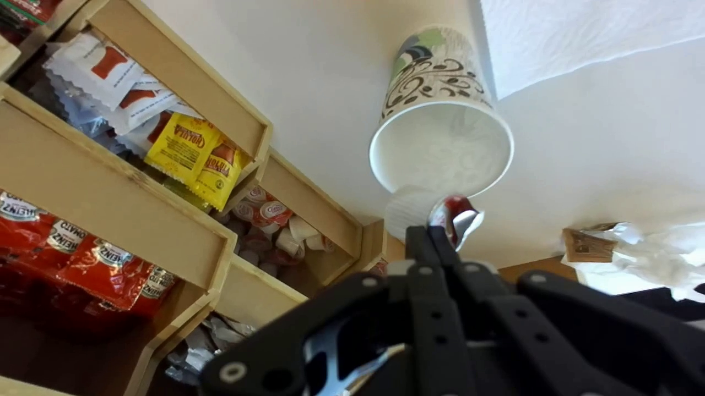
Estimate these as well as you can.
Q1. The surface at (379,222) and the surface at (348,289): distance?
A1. It comes to 38.8 centimeters.

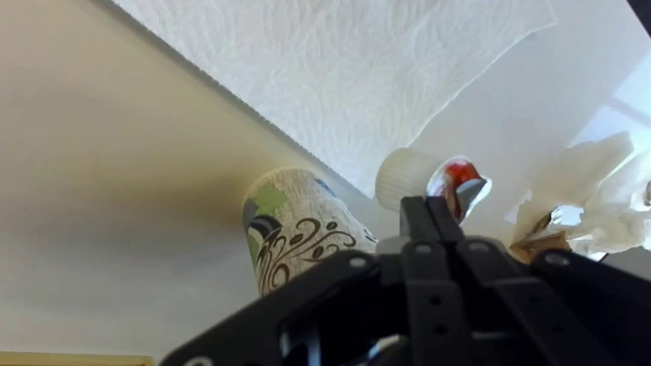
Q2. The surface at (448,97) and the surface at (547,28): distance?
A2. It comes to 8.6 centimeters.

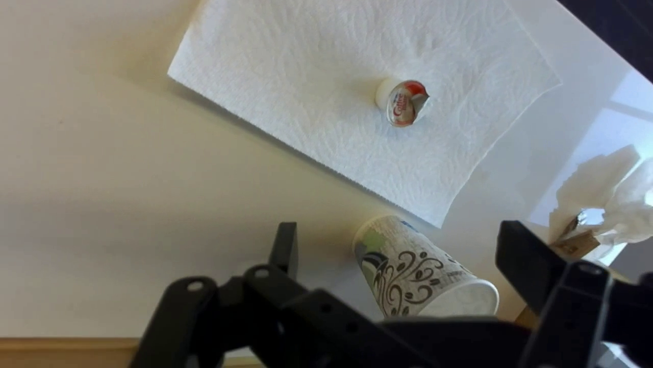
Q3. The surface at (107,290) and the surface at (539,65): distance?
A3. It comes to 39.7 centimeters.

